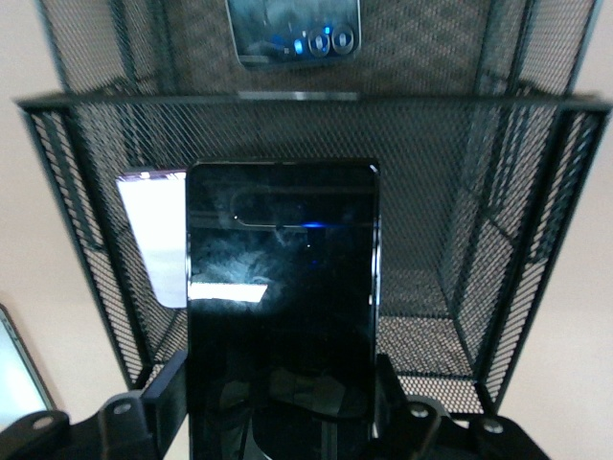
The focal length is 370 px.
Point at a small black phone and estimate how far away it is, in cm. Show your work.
Position in the image: (283, 234)
Edges: (188, 309), (376, 309)
Span in the image = 376 - 188 = 188 px
True span: about 7.1 cm
Depth = focal length * true span / span in the image = 370 * 7.1 / 188 = 14.0 cm
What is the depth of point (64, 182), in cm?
18.7
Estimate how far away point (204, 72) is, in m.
0.290
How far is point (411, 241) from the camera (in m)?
0.351
